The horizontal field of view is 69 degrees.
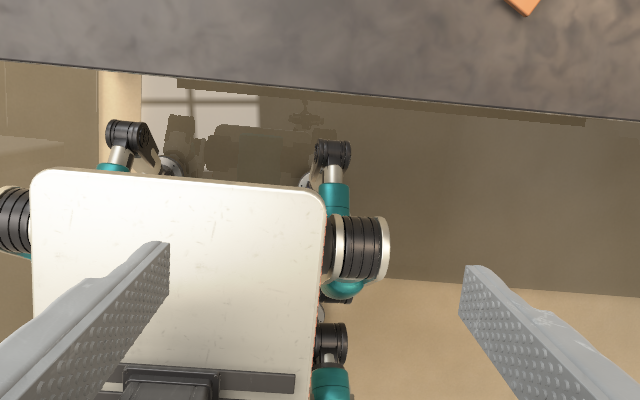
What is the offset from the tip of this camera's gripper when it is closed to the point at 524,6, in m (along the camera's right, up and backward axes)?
(0.173, 0.197, -0.185)

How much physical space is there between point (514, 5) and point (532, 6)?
0.049 feet

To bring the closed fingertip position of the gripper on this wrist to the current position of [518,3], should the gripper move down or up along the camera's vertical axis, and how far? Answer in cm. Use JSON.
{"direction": "up", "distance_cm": 20.0}

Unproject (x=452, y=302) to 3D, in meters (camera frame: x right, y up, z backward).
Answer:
(0.356, -0.276, -1.252)

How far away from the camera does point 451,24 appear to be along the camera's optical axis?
40.0cm

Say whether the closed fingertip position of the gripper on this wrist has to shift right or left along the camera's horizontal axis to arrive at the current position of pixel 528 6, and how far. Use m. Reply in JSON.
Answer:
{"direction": "right", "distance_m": 0.176}

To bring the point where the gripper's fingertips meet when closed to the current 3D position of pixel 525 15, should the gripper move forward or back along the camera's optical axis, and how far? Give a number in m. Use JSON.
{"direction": "forward", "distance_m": 0.189}

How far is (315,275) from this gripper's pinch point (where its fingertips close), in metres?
0.383

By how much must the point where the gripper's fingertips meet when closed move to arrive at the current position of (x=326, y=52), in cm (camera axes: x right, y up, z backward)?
(0.7, 16.2, -19.6)

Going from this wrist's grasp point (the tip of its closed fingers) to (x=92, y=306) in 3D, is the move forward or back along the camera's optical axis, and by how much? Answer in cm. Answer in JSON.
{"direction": "back", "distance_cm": 7.1}

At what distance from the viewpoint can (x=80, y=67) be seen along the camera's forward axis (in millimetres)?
399

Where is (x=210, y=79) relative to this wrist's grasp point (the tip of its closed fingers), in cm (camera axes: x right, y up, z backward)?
(-9.4, 13.9, -19.8)

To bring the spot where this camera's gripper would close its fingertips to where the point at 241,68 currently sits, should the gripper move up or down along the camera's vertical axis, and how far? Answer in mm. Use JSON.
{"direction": "up", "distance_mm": 148}

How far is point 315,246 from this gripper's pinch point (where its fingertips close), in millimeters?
371

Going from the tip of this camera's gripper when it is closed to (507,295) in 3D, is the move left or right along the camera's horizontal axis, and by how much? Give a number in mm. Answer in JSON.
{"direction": "right", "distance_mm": 70}

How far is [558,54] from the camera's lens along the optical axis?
40.7cm

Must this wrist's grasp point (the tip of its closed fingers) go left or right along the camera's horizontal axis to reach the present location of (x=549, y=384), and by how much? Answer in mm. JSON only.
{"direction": "right", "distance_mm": 67}

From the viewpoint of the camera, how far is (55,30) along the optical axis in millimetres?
391
